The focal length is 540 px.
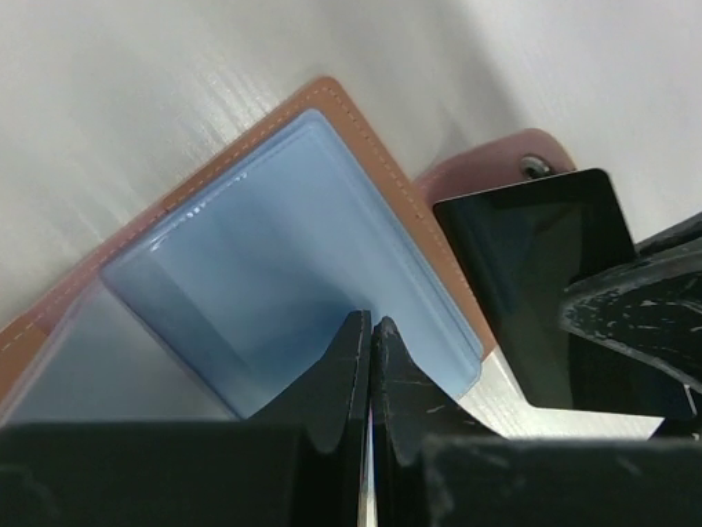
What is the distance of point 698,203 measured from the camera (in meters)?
0.224

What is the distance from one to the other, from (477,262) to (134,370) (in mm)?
103

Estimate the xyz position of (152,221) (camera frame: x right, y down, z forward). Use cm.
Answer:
(-5.0, -1.1, 13.6)

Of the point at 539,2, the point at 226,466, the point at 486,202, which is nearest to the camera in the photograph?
the point at 226,466

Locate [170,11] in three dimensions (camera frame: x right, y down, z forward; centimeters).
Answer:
(-4.5, -6.3, 13.4)

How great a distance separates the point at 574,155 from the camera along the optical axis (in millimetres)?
192

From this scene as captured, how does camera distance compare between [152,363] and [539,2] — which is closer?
[152,363]

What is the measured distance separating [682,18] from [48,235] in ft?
0.778

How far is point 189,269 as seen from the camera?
5.19 inches

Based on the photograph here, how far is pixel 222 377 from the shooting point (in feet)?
0.455

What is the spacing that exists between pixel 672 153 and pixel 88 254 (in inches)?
8.48

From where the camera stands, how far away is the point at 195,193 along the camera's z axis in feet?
0.450

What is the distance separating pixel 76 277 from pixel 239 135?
54 mm

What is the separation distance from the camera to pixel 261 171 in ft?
0.448

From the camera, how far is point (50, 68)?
0.125 meters

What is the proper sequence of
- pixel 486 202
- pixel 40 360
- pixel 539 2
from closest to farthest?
pixel 40 360
pixel 486 202
pixel 539 2

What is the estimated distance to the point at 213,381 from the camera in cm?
13.8

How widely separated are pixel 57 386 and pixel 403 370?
0.081 m

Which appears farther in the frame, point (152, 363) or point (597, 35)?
point (597, 35)

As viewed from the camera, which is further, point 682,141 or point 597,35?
point 682,141

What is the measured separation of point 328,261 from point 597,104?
123 mm

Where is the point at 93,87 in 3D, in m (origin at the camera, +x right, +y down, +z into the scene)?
(-0.061, -0.042, 0.129)

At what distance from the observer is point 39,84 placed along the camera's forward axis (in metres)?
0.124
